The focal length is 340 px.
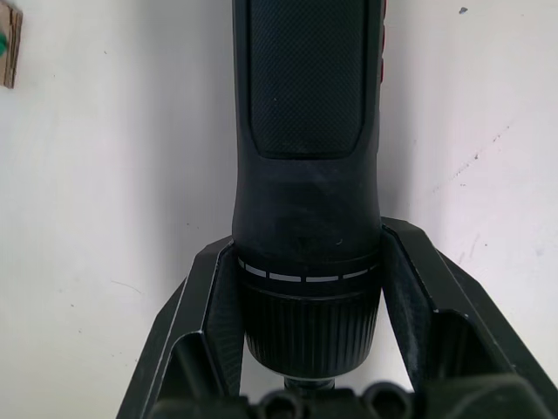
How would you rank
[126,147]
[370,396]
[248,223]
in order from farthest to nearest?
[126,147] → [248,223] → [370,396]

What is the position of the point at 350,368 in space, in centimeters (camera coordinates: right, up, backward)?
(1.9, -4.2, -8.9)

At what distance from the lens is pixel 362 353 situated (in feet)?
0.297

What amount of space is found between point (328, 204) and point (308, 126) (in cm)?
1.7

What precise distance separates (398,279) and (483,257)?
2.07 inches

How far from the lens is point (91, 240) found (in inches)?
4.86

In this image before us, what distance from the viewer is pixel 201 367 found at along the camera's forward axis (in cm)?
6.4

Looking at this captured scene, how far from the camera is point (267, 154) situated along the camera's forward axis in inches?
2.90

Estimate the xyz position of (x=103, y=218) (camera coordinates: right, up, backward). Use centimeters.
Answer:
(-6.2, -0.3, -12.0)

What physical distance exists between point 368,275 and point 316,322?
0.016 metres

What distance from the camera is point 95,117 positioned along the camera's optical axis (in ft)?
0.362

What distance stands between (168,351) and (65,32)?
0.338 ft

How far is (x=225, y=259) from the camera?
79 millimetres

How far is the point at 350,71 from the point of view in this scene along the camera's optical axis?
0.225ft

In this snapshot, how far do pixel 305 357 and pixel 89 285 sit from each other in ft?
0.302

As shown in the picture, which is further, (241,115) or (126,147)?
(126,147)

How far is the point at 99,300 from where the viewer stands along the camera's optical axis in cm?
13.1

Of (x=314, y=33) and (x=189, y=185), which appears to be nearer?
(x=314, y=33)

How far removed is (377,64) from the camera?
0.236ft

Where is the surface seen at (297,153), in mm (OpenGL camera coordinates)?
(4, 12, -72)

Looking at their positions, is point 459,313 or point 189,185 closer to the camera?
point 459,313

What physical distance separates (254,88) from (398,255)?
0.047 metres

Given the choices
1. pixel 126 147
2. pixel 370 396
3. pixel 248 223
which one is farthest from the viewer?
pixel 126 147
